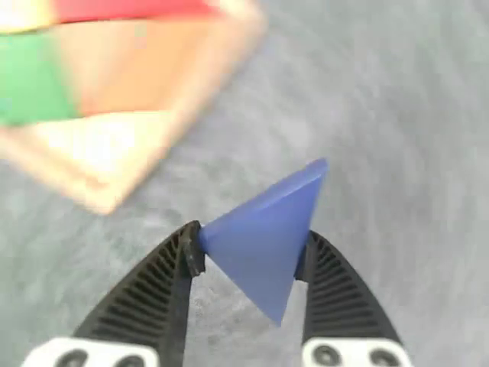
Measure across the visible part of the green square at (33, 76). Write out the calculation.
Actual size ≈ 3.6 cm
Edges: (29, 33), (38, 121)
Apparent size = √((38 − 29)² + (121 − 33)²) = 88 px
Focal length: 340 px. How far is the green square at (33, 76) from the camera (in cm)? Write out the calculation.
Distance from the camera = focal length × actual size / apparent size = 340 × 3.6 / 88 = 13.9 cm
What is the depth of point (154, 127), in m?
0.168
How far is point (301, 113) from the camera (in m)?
0.178
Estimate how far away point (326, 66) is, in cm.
17.2
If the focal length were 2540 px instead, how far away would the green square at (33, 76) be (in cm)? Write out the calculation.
Distance from the camera = focal length × actual size / apparent size = 2540 × 3.6 / 88 = 103.9 cm
